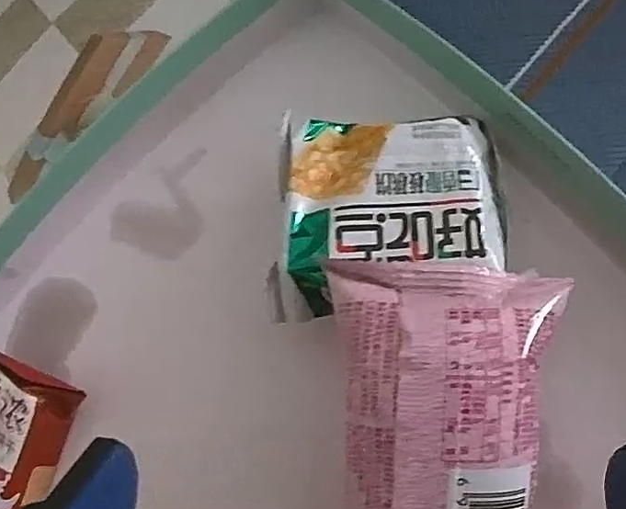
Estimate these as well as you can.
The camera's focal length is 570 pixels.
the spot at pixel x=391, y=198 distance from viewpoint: 16 centimeters
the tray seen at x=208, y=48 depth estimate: 21 centimeters
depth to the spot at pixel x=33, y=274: 22 centimeters
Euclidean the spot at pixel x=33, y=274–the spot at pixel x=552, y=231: 21 centimeters
